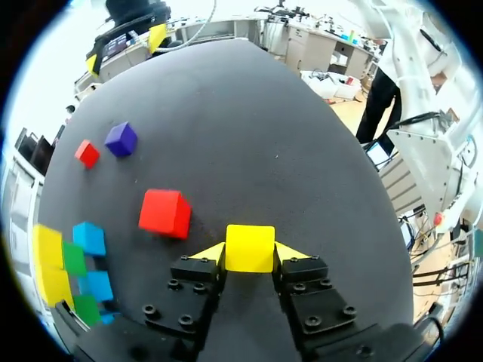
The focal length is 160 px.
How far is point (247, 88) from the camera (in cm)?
21.8
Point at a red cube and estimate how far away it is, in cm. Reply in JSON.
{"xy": [164, 215], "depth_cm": 10.1}
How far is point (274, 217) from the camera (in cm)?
13.4
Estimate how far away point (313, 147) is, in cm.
16.9
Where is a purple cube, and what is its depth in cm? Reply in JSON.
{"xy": [121, 139], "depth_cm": 13.6}
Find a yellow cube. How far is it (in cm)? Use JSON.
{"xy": [250, 244], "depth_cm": 10.2}
